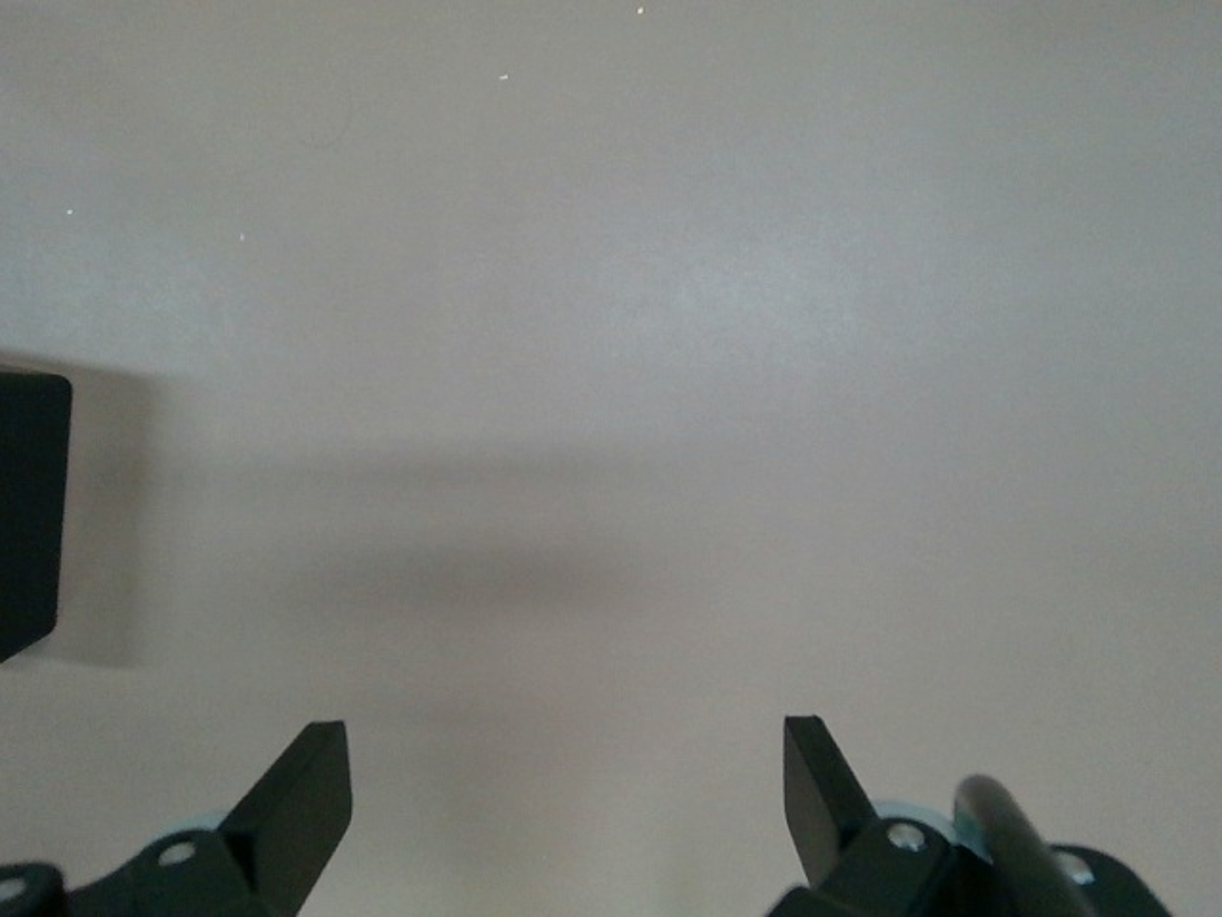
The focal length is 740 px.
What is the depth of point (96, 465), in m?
0.609
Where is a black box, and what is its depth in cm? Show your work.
Pixel: (35, 400)
Opposite edges: (36, 373), (36, 640)
Span in the image = 640 − 373 = 267 px
Real span ≈ 21.8 cm
Distance from the camera = focal length × real span ÷ span in the image = 740 × 21.8 ÷ 267 = 60.4 cm
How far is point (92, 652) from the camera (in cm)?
62.8
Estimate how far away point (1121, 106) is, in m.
0.556
